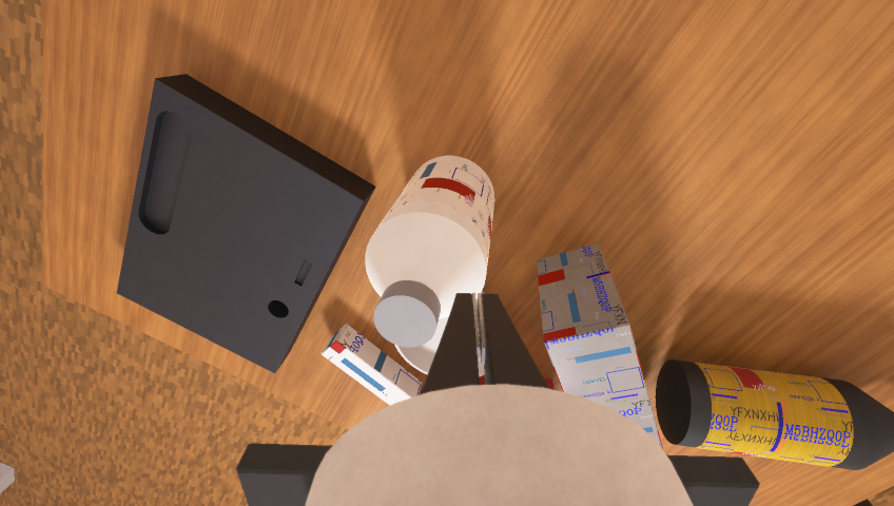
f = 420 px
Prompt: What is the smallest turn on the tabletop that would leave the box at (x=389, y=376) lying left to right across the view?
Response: about 43 degrees

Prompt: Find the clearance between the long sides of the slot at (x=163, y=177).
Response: about 2.7 cm

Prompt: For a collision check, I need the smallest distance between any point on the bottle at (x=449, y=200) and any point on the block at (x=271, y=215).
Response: about 2.7 cm

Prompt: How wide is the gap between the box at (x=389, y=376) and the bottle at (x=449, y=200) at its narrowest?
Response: about 13.6 cm

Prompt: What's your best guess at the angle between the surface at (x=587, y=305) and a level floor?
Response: about 90 degrees

